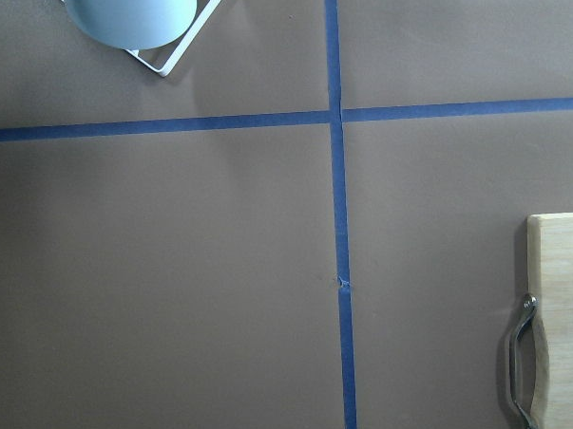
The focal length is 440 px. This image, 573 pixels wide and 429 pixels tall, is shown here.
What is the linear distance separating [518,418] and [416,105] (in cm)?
26.0

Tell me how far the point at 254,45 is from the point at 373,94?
9.9cm

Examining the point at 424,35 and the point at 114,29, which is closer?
the point at 114,29

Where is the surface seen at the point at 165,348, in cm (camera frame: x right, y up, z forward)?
(-9.6, -10.7, 34.9)

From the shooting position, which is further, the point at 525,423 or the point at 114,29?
the point at 525,423

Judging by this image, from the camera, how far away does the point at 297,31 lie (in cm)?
33.9

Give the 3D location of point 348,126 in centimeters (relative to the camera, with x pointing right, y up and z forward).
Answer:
(4.8, 6.8, 34.2)

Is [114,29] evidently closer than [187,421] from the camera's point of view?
Yes

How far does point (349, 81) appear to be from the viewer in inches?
13.41

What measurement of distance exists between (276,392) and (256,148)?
0.636ft

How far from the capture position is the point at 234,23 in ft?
1.109

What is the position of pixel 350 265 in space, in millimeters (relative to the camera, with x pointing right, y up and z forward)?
(50, -40, 347)

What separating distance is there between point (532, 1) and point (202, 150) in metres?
0.278

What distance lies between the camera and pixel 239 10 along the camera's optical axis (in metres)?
0.338

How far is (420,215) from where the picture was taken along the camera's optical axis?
0.345 meters

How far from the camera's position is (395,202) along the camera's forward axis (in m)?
0.345

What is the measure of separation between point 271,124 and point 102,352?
0.736 ft

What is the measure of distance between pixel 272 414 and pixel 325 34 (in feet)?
0.986

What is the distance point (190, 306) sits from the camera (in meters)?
0.348

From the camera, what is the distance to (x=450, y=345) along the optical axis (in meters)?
0.350

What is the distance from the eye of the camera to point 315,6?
338 mm
